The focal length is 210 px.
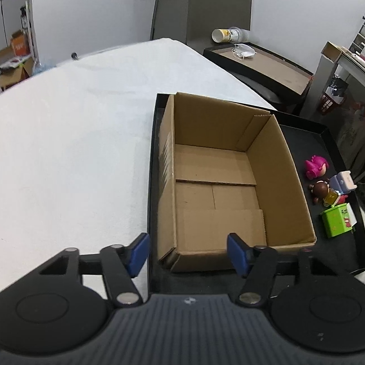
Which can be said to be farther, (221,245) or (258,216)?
(258,216)

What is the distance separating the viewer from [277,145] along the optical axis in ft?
0.886

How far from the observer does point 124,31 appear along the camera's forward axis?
127.1 cm

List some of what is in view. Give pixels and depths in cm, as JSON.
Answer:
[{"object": "white cloth-covered table", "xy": [51, 140], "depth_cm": 32.0}, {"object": "mask", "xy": [244, 51], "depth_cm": 71.0}, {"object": "empty cardboard box", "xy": [219, 180], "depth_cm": 31.2}, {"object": "black tray", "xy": [329, 140], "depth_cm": 41.7}]

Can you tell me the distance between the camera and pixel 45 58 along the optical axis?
1.038 meters

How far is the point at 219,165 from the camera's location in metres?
0.326

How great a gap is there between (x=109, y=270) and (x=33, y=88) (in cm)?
55.1

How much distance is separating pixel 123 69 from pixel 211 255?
50.0 centimetres

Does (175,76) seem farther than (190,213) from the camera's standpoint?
Yes

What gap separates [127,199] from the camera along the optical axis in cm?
28.6

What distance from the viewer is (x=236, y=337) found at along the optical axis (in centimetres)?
4.1

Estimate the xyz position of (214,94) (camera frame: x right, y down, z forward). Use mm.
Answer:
(75, -210, 460)

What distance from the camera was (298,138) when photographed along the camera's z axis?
16.49 inches

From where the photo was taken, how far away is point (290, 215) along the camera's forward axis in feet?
0.761

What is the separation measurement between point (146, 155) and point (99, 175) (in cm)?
8.1

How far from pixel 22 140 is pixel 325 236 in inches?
23.51

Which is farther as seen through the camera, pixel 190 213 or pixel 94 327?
pixel 190 213

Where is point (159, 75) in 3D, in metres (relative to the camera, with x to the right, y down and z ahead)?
(-0.059, -0.269, 0.472)
